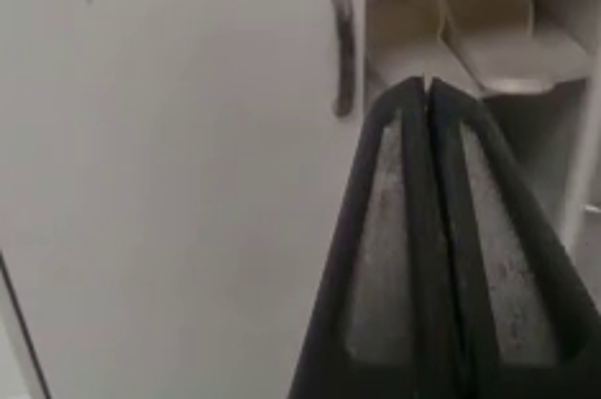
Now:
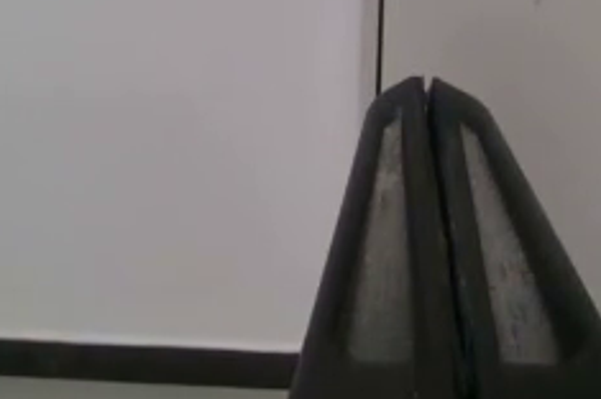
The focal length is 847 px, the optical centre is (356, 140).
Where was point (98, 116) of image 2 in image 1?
out of view
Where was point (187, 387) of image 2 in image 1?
out of view
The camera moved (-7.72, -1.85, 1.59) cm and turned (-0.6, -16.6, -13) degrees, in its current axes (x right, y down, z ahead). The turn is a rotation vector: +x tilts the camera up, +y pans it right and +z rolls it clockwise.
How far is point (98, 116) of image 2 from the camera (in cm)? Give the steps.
Same point in image 1: out of view, so can't triangulate
Estimated depth ≈ 76.0 cm
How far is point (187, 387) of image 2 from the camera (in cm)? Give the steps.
Same point in image 1: out of view, so can't triangulate
Estimated depth ≈ 96.7 cm
